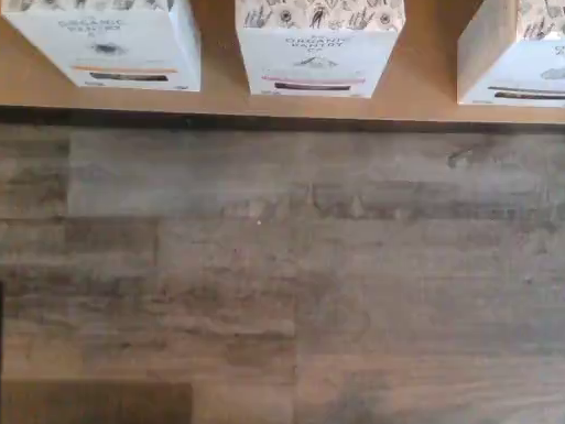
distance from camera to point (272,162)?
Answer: 0.724 metres.
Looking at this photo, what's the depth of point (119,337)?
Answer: 0.702 metres.
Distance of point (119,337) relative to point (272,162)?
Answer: 0.247 metres.
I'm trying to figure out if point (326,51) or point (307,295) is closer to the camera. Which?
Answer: Point (326,51).
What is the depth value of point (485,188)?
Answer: 0.719 metres.
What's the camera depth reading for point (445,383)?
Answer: 0.692 metres.
